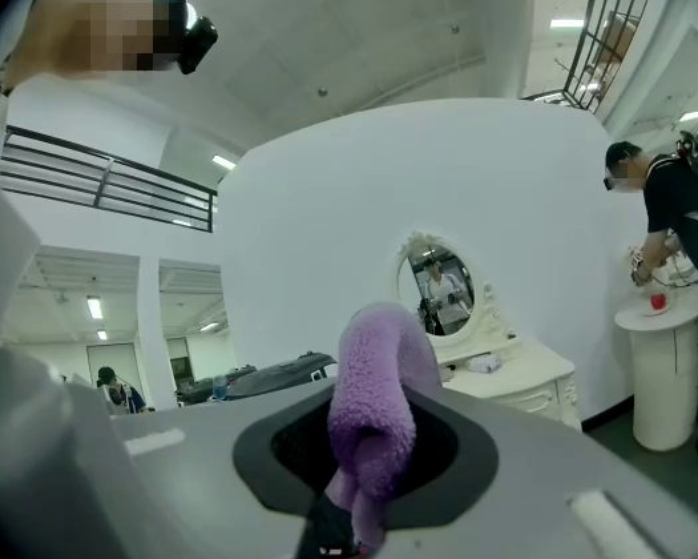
* **3D distance between the spot at (471,333) and the spot at (358,269) (cm):** 85
* **the spot at (360,117) behind the spot at (395,250) (depth) (cm):** 25
* **the spot at (471,333) distance to camera (cm):** 102
* **measured depth of the spot at (305,237) (cm):** 168
* **line length the spot at (412,282) to the spot at (315,119) (cm):** 492
* **sensor-to-spot at (412,282) distance (cm):** 126
* **the spot at (315,119) distance from lens (cm):** 407
* **the spot at (305,237) / the spot at (360,117) distance (cm):** 121
